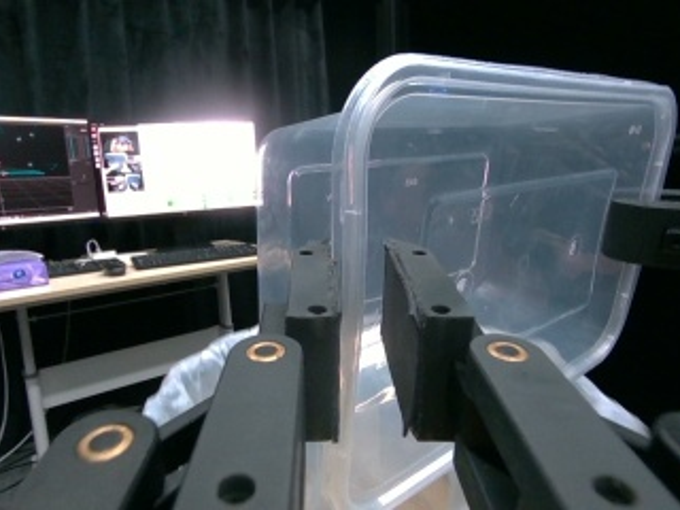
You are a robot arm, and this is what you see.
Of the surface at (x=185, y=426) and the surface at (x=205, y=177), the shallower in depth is the surface at (x=185, y=426).
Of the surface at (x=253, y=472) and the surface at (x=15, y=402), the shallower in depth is the surface at (x=253, y=472).
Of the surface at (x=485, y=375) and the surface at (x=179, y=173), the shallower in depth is the surface at (x=485, y=375).
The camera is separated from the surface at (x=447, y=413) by 0.081 metres.
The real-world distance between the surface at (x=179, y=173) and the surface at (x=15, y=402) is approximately 1.083 metres.
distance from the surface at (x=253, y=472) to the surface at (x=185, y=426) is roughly 0.021 metres
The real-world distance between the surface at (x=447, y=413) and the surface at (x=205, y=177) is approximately 1.864 metres.
